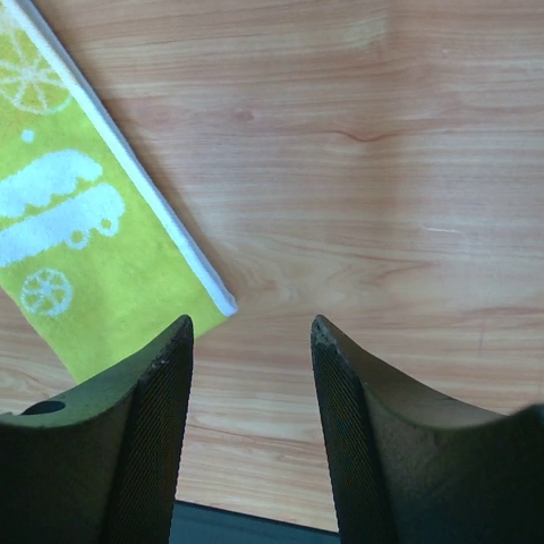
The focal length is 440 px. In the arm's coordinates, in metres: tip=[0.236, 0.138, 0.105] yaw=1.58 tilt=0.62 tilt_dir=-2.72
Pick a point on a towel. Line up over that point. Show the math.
Towel: at (7, 135)
Going straight down, the gripper lands at: (301, 258)
Gap right in the image: about -0.162 m
Gap up in the image: about 0.063 m
Image right, in the arm's axes = (cos(yaw), sin(yaw)) = (cos(1.58), sin(1.58)) = (-0.009, 1.000)
Image up, in the arm's axes = (-sin(yaw), cos(yaw)) = (-1.000, -0.009)
Move = gap right * image right + gap up * image up = -0.162 * (-0.009, 1.000) + 0.063 * (-1.000, -0.009) = (-0.062, -0.163) m
New position = tip + move = (0.236, 0.138) + (-0.062, -0.163) = (0.174, -0.025) m
Length of the move = sqrt((-0.062)^2 + (-0.163)^2) = 0.174 m
Lined up before moving (within 0.02 m)? 0.174 >= 0.02, so no
